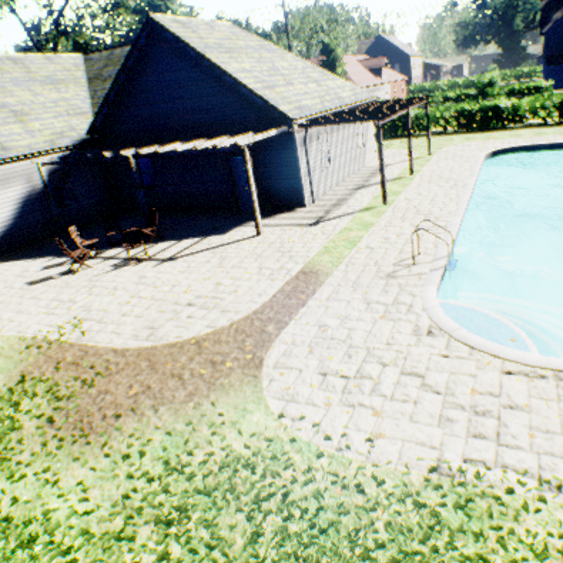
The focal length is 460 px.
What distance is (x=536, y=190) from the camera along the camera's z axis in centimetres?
2324

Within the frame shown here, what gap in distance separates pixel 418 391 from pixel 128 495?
4.11 m

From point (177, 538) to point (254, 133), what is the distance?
1341 centimetres

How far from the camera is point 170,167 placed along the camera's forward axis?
19914 millimetres

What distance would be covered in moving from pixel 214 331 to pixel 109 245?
906 cm

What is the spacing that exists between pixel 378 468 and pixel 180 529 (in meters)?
2.37

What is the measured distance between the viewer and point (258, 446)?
6513 millimetres

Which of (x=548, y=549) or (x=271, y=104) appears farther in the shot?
(x=271, y=104)

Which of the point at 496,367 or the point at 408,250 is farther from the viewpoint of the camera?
the point at 408,250

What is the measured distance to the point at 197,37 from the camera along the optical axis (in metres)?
17.3

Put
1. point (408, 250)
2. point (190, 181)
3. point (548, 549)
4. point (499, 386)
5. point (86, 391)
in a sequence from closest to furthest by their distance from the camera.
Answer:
point (548, 549) < point (499, 386) < point (86, 391) < point (408, 250) < point (190, 181)

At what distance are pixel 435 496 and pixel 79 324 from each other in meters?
8.79

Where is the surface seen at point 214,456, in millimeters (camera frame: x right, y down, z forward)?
(-866, 2312, 6572)

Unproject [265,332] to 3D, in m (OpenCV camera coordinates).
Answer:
(-0.28, 0.97, 9.36)

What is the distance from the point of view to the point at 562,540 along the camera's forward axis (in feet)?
15.0

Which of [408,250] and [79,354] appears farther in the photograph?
[408,250]

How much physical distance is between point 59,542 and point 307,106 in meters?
15.8

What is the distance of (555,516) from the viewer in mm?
4803

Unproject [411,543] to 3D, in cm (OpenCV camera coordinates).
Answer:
(133, 261, 483)

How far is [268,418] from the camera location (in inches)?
278

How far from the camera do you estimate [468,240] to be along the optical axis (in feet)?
52.3

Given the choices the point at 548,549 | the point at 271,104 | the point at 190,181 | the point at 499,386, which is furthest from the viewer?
the point at 190,181

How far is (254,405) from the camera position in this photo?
24.2ft
